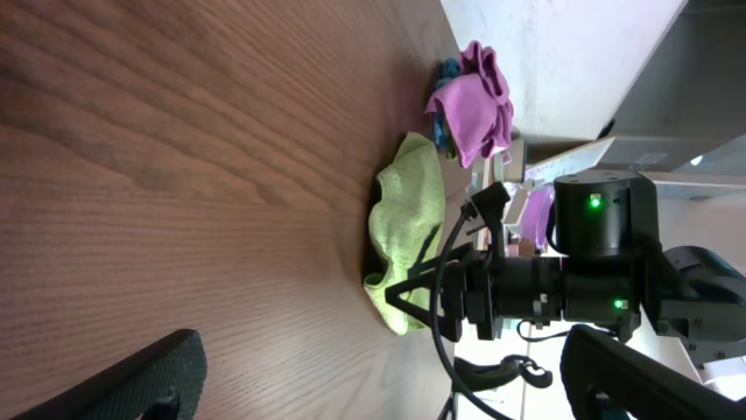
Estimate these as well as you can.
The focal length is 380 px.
**How far is it, along the gripper's heading, from the fingertips to the green cloth at [405, 221], in m?**
About 0.314 meters.

**In the photo, does the green cloth at [405, 221] appear to the left of the hand?**
No.

